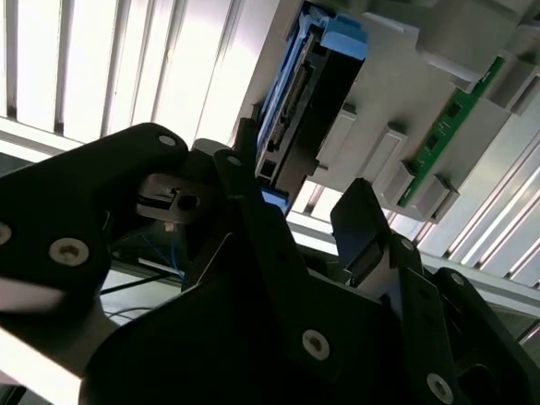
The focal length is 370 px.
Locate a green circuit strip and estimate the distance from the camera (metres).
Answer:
(449, 130), 0.280 metres

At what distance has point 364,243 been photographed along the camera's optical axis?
0.13 meters

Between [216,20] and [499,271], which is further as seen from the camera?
[499,271]

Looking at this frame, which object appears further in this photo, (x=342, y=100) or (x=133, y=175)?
(x=342, y=100)

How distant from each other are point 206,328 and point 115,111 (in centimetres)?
29.2

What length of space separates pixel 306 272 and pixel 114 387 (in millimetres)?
43

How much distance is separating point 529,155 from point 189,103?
0.988 ft

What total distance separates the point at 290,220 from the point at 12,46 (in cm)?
27.8

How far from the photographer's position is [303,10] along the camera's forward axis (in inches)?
8.88

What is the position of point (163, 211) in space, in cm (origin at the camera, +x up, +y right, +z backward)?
(-0.3, -3.0, -10.5)

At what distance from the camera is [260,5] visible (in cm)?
26.4

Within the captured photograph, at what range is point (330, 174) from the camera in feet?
1.07

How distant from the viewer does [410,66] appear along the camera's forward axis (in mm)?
275

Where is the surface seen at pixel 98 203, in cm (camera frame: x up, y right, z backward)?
(0.0, -3.7, -7.9)

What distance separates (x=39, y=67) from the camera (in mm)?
294

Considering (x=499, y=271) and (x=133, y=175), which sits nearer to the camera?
(x=133, y=175)

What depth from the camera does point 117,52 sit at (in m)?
0.29

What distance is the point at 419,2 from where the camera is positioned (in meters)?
0.25
